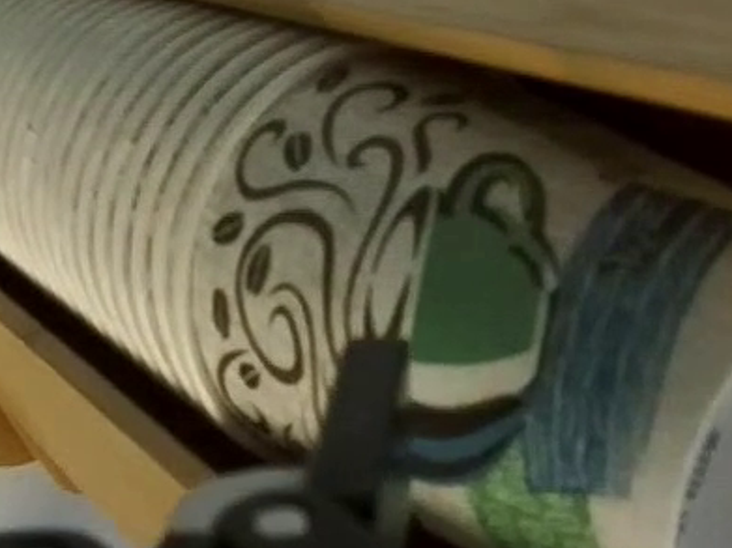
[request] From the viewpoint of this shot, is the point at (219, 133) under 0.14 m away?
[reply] No.
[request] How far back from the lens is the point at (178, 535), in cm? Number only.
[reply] 12.2
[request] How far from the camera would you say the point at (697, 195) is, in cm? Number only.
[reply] 18.9
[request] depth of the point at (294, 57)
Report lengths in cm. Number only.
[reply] 25.0
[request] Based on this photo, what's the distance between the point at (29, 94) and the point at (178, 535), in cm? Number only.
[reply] 21.8
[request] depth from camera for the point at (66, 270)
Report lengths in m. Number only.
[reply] 0.301
